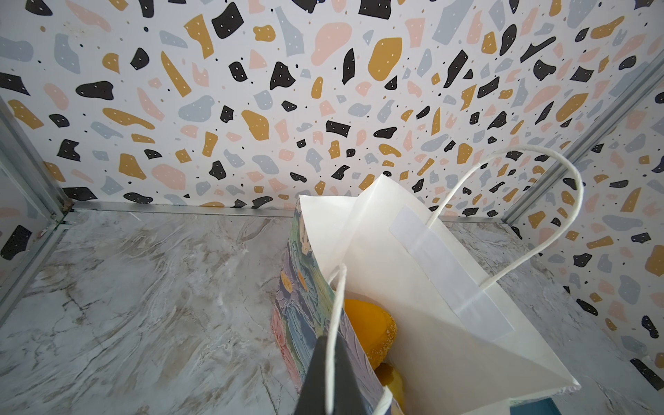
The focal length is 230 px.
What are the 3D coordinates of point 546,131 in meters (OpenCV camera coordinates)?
(0.556, -0.209, 0.591)

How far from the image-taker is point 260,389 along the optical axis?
12.75 inches

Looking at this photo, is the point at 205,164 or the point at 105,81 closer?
the point at 105,81

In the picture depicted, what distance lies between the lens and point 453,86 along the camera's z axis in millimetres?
467

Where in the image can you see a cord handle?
(335, 315)

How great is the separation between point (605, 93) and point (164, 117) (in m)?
0.95

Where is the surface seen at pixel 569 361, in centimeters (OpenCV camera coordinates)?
(49.0, 27.1, 47.0)

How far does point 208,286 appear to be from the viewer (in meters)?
0.40

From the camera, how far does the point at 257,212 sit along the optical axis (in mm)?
548

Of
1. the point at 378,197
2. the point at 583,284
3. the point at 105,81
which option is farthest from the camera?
the point at 583,284

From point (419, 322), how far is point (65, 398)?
42.4 cm

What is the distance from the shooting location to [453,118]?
0.51m

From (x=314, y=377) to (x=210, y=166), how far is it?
49.4cm

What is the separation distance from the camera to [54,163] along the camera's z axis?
0.41 m

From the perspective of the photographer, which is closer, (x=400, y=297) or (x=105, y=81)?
(x=400, y=297)

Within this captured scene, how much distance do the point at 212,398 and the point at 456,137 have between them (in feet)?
2.15

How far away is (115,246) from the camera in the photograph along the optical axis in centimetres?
41.1

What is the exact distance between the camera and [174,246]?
0.44 m
